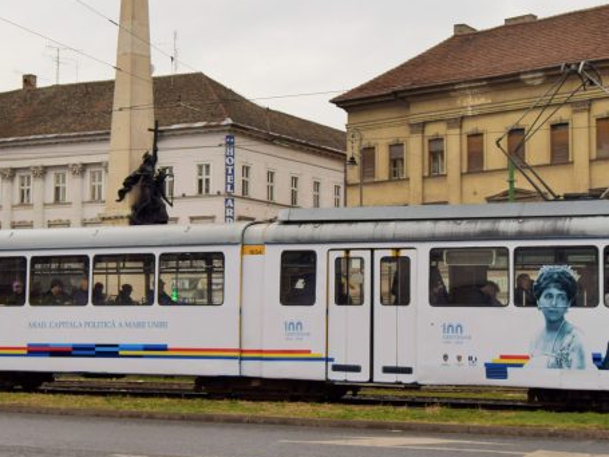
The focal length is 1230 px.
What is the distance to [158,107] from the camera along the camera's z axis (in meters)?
62.7

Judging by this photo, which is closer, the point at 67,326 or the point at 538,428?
the point at 538,428

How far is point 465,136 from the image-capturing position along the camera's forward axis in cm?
4711

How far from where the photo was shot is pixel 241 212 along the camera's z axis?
60.9 m

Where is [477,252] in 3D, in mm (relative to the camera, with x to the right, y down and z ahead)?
(2577, 362, 18613)

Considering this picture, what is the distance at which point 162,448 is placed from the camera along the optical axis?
12.4 m

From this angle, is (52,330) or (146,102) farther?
(146,102)

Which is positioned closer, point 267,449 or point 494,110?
point 267,449

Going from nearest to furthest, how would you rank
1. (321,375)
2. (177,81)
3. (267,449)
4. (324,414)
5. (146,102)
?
(267,449)
(324,414)
(321,375)
(146,102)
(177,81)

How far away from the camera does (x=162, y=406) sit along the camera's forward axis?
57.2 feet

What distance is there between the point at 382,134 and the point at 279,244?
30099 millimetres

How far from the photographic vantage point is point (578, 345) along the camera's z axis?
709 inches

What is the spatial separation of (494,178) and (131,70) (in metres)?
19.4

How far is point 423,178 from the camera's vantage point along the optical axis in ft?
157

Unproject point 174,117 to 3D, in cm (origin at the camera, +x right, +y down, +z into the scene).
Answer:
(-653, -559, 6165)

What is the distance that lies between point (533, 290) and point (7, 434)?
8252 mm

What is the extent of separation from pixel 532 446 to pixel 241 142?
1916 inches

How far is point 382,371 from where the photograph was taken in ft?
62.2

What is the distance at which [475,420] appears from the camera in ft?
49.5

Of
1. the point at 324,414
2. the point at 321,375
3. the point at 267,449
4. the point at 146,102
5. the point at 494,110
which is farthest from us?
the point at 494,110

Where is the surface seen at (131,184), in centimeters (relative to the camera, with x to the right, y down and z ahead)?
(-411, -105, 2914)

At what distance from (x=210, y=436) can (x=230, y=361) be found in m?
6.06

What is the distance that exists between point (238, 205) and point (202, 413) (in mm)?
44885
